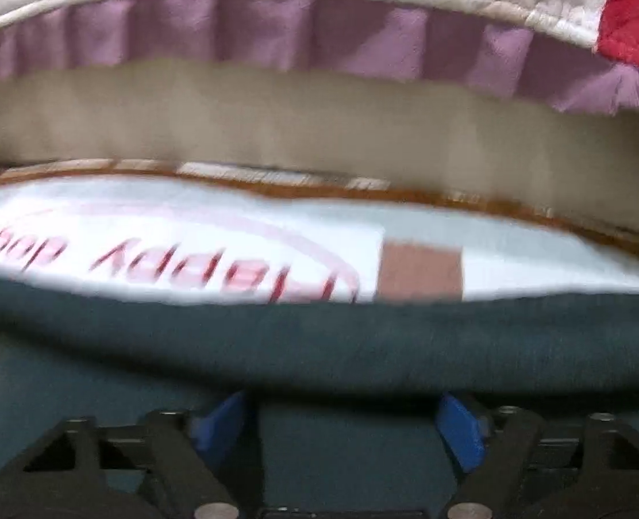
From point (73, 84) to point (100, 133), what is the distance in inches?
1.82

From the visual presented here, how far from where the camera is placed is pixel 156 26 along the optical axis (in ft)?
0.713

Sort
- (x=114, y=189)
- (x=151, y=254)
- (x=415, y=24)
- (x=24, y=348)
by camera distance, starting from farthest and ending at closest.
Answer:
1. (x=114, y=189)
2. (x=151, y=254)
3. (x=415, y=24)
4. (x=24, y=348)

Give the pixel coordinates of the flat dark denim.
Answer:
[347, 350]

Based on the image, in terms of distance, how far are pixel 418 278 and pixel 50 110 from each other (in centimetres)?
30.6

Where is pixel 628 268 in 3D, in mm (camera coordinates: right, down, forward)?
(200, 2, 226)

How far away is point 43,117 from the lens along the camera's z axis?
0.286m

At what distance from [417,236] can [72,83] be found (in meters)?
0.269

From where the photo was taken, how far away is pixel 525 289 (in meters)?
0.212

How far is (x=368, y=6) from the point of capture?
0.628ft

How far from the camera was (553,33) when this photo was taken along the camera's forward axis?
0.174 m

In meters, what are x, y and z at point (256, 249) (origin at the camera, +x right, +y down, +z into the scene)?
(-0.035, -0.006, 0.234)

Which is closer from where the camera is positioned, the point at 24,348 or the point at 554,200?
the point at 24,348

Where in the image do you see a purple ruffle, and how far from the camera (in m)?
(324, 34), 0.207 m

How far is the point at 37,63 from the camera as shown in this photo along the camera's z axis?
0.798 feet

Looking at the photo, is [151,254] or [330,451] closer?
[330,451]

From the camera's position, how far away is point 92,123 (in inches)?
11.22

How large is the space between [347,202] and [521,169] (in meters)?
0.113

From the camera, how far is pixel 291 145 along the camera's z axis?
0.892 ft
